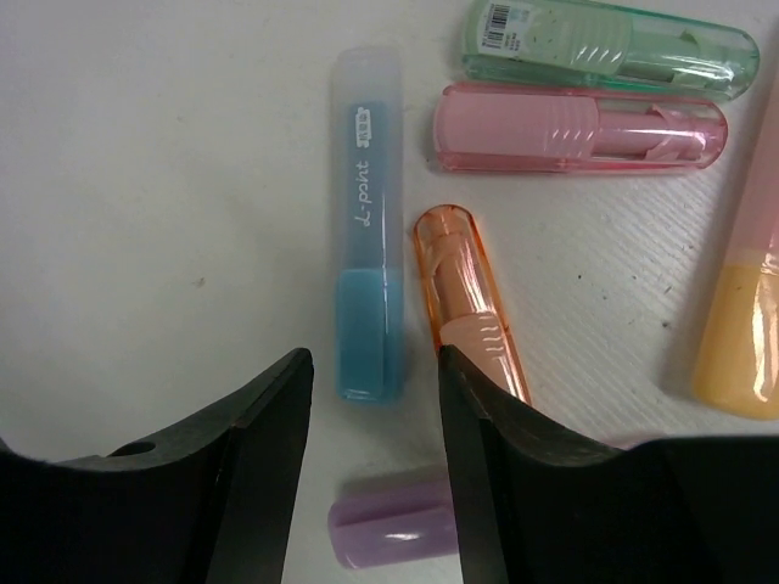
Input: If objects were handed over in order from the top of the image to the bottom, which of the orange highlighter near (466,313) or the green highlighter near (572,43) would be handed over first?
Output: The green highlighter.
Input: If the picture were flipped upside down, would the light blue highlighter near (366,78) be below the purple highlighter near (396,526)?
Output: Yes.
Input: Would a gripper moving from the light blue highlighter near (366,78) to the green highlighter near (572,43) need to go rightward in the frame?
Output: Yes.
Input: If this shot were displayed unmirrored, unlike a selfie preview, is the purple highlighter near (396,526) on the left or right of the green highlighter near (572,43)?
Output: Left.
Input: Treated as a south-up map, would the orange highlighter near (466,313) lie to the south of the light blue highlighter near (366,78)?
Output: No.
